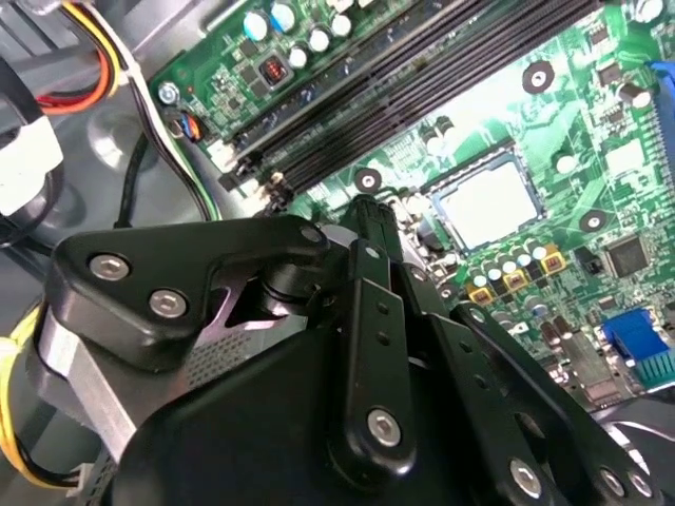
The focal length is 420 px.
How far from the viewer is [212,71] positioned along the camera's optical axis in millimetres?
155

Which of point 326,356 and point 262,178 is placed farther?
point 262,178

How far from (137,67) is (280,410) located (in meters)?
0.133

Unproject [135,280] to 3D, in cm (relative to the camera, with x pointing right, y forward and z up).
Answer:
(-3.6, 7.3, -0.5)

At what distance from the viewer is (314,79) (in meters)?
0.149

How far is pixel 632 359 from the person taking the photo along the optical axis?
0.687 feet

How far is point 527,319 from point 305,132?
6.15 inches

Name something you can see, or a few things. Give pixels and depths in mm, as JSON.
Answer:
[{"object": "green motherboard", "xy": [591, 117], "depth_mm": 164}, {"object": "cpu", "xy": [489, 200], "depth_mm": 177}]

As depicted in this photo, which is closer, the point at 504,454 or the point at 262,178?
the point at 504,454

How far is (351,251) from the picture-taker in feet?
0.391

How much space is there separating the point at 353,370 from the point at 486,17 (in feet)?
0.438

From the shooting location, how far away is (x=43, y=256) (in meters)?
0.211

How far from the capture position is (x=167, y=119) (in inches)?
6.17

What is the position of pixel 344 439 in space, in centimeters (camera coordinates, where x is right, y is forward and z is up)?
(0.1, 6.1, -2.8)

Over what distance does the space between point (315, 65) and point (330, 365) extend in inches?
4.56

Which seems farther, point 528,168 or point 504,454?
point 528,168

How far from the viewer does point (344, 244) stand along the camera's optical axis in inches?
5.05

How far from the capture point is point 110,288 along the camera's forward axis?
0.228 ft
